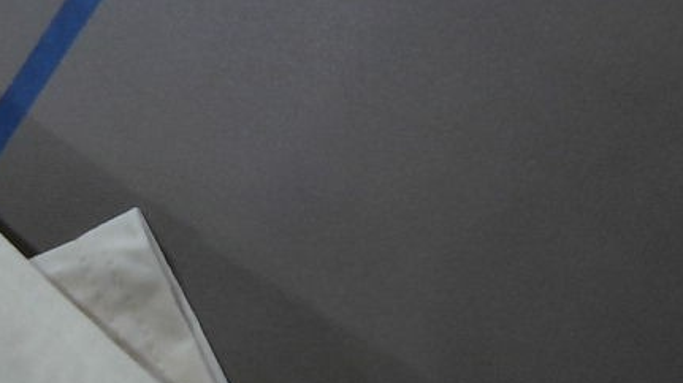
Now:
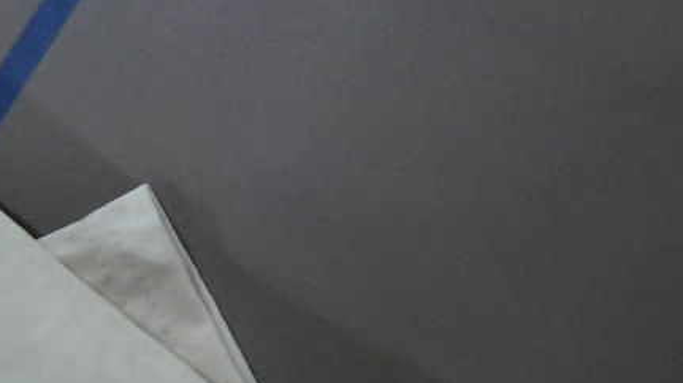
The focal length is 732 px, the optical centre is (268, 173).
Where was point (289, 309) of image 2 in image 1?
[271, 326]
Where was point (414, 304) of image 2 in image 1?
[387, 323]
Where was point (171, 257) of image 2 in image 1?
[158, 276]
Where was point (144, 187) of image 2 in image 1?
[135, 210]
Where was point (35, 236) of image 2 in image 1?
[29, 255]
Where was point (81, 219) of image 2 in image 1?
[78, 238]
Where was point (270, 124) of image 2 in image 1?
[255, 151]
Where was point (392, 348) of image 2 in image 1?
[366, 364]
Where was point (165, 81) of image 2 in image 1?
[158, 109]
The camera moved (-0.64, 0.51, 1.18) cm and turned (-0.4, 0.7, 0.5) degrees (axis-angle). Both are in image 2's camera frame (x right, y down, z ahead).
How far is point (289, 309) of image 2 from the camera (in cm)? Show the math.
Match in image 1: (271, 326)
Lens distortion: small
With the camera's turn undone = (271, 326) rotated by (0.4, -0.7, -0.5) degrees = (263, 321)
Disparity in x = 263 - 289 = -26 px
Pixels from centre = 263 - 268 = -5 px
Depth = (focal length * move right - pixels from centre * move ahead) / disparity = (732 * (-0.64) - (-5) * 1.18) / (-26) = (-468.48 - (-5.9)) / (-26) = -462.58 / (-26) = 17.8 cm
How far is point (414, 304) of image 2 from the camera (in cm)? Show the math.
Match in image 1: (387, 323)
Lens distortion: small
With the camera's turn undone = (387, 323) rotated by (0.4, -0.7, -0.5) degrees = (379, 316)
Disparity in x = 379 - 414 = -35 px
Pixels from centre = 379 - 268 = 111 px
Depth = (focal length * move right - pixels from centre * move ahead) / disparity = (732 * (-0.64) - 111 * 1.18) / (-35) = (-468.48 - 130.98) / (-35) = -599.46 / (-35) = 17.1 cm
